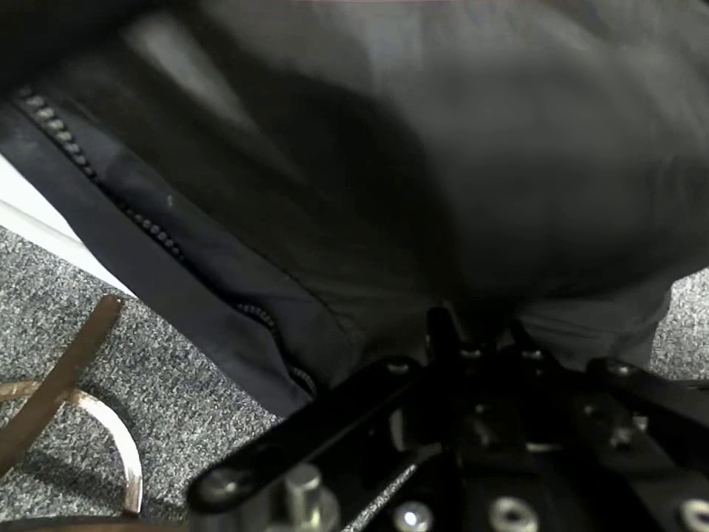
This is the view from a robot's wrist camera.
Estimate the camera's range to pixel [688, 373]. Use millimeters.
roughly 957mm
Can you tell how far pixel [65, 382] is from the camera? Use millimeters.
roughly 627mm
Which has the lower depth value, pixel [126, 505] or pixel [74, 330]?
pixel [126, 505]
